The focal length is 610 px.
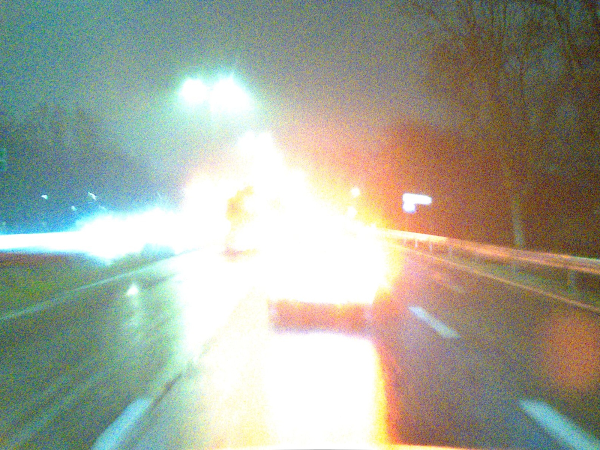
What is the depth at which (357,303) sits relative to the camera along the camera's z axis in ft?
29.3

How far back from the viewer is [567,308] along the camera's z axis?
11.1m

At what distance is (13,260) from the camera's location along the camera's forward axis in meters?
13.1

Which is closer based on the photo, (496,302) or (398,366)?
(398,366)

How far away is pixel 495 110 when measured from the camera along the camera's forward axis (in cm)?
1758

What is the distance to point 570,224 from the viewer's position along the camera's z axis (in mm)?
25066

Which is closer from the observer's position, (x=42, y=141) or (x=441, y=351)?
(x=441, y=351)

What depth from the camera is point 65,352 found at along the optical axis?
7.06 m

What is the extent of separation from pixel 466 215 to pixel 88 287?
25.9m

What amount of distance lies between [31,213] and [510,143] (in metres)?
15.2

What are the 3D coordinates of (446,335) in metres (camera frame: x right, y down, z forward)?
(2.05, 1.47, 8.42)

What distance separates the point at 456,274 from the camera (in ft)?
59.6

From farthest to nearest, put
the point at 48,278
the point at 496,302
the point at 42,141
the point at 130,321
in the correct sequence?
1. the point at 48,278
2. the point at 42,141
3. the point at 496,302
4. the point at 130,321

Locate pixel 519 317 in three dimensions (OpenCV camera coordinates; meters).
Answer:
(3.66, 1.48, 9.99)

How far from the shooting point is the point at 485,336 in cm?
833

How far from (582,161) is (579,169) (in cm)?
106

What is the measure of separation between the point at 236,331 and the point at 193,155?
115ft

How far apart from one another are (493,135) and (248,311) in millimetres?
12891

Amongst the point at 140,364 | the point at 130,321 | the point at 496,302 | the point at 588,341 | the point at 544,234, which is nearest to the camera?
the point at 140,364

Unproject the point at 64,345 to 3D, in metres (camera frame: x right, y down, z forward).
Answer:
(-2.86, 1.39, 7.46)

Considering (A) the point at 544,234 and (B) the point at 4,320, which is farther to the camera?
(A) the point at 544,234

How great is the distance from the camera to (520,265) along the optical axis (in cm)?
2001

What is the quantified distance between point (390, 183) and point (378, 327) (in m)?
31.6
